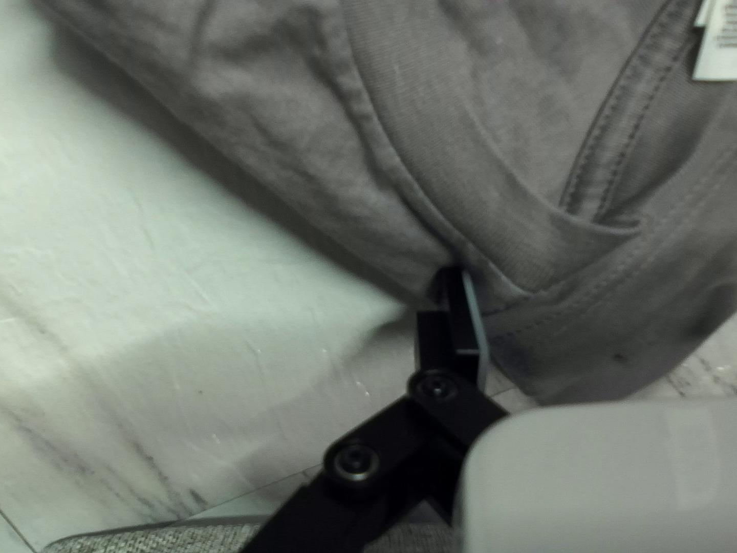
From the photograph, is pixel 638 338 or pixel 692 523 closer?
pixel 692 523

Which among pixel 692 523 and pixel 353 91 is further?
pixel 353 91

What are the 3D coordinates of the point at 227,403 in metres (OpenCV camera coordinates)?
(-0.043, 0.039, 0.168)

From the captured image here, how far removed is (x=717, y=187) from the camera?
0.439ft

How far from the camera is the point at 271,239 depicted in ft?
0.50

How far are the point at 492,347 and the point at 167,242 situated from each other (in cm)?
9.7

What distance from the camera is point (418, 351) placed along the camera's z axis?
0.12m

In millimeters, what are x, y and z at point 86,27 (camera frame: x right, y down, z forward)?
(-53, -47, 104)

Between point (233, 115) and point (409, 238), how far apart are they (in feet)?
0.16

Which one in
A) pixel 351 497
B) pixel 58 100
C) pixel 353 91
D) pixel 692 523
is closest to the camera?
pixel 692 523

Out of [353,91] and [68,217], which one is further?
[68,217]

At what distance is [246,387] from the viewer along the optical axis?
168 millimetres

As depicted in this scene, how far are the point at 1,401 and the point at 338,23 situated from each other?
141 millimetres

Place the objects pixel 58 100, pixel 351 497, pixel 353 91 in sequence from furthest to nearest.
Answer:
pixel 58 100 → pixel 353 91 → pixel 351 497

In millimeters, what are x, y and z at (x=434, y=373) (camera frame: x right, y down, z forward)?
(13, 19, 108)

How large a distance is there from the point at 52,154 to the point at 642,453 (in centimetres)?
14.4

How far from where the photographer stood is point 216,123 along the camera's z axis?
11.7cm

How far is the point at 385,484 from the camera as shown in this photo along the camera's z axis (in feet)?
0.31

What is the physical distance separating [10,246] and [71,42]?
55 millimetres

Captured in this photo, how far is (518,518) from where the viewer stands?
2.57 inches

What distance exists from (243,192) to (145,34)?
5.0cm

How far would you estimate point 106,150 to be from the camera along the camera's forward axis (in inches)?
5.49

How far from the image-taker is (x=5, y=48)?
0.424ft
